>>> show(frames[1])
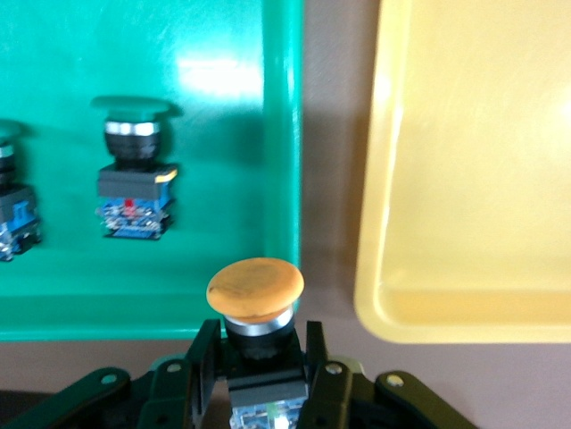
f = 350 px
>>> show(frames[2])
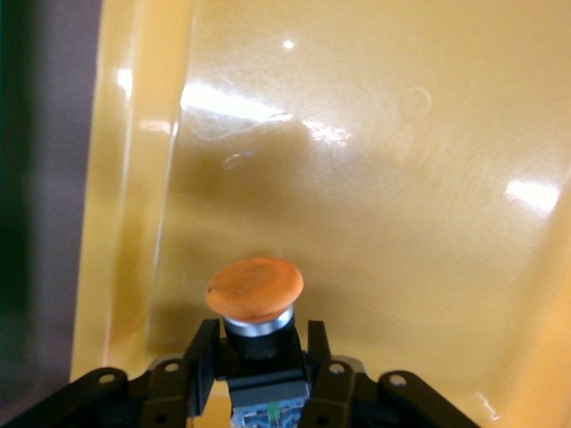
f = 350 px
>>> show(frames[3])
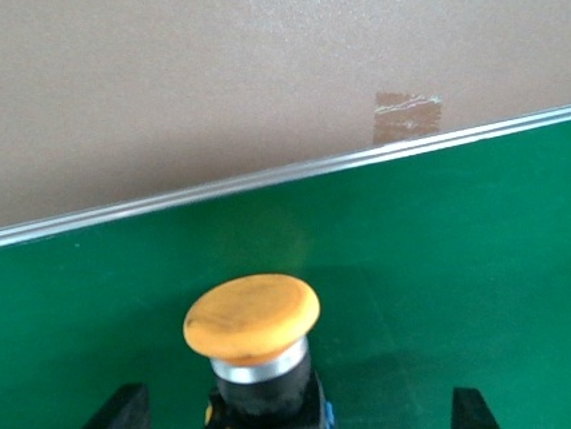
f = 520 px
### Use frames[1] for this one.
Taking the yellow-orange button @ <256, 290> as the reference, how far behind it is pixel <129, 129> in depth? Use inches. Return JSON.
{"answer_in": 1.9}

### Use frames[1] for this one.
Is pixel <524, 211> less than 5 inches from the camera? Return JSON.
{"answer": false}

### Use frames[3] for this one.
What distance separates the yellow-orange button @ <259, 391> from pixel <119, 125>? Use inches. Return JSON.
{"answer_in": 5.3}

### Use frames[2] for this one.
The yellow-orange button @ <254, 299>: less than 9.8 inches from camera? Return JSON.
{"answer": true}

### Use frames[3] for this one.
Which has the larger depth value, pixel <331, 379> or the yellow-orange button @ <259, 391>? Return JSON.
{"answer": "pixel <331, 379>"}

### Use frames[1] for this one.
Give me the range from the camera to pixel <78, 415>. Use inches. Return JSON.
{"answer_in": 3.7}

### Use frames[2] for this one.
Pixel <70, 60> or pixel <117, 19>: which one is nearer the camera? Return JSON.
{"answer": "pixel <117, 19>"}

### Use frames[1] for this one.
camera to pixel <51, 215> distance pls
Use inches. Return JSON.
{"answer_in": 8.7}

